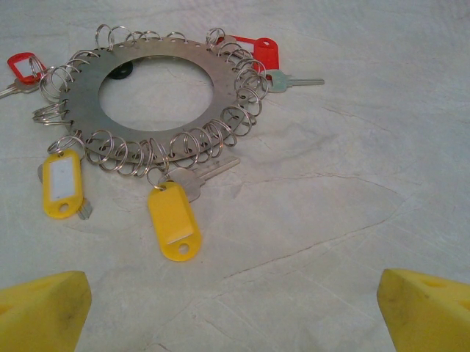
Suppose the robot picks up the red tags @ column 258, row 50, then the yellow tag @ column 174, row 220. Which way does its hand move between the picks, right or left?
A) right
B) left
B)
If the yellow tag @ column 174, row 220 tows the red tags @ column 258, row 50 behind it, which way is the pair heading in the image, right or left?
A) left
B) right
A)
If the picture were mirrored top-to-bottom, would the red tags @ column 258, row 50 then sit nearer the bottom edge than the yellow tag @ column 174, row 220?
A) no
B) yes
B)
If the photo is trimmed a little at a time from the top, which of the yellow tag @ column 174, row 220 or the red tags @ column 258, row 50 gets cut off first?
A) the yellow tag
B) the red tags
B)
